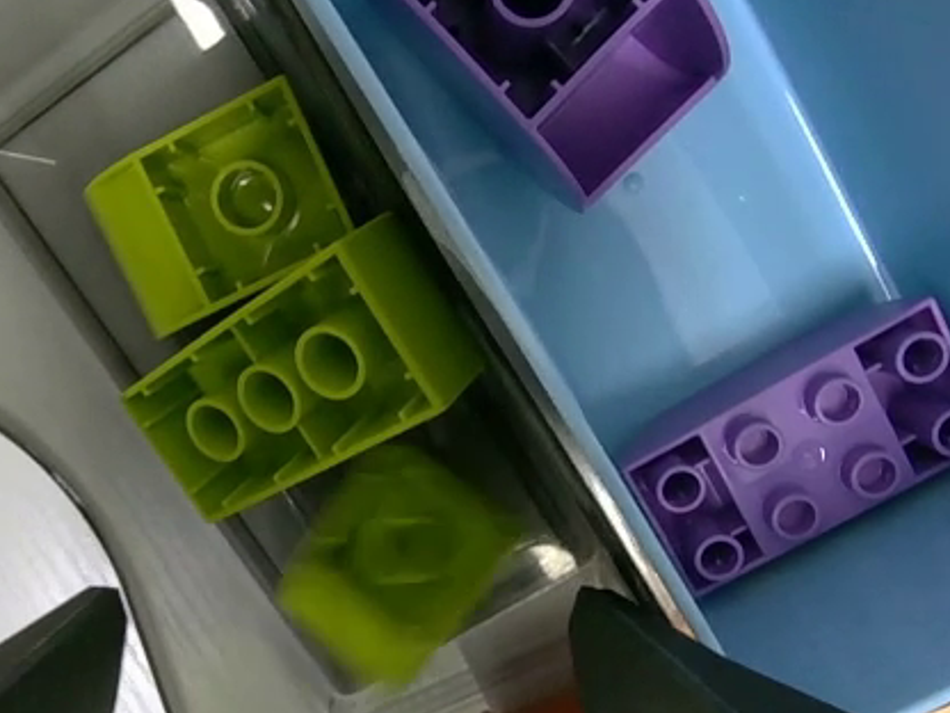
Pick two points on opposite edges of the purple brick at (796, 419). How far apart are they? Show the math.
Physical span ≈ 3.5 cm
Edge pixels: (765, 358), (848, 520)
Span in the image = √((848 - 765)² + (520 - 358)²) = 182 px
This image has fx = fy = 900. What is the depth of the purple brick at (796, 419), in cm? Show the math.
Distance = focal length · physical span / span in the image = 900 · 3.5 / 182 = 17.3 cm
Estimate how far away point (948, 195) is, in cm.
14.4
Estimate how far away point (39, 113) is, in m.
0.181
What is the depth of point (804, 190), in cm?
17.5
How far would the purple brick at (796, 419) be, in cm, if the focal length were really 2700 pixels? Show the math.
Distance = focal length · physical span / span in the image = 2700 · 3.5 / 182 = 51.9 cm
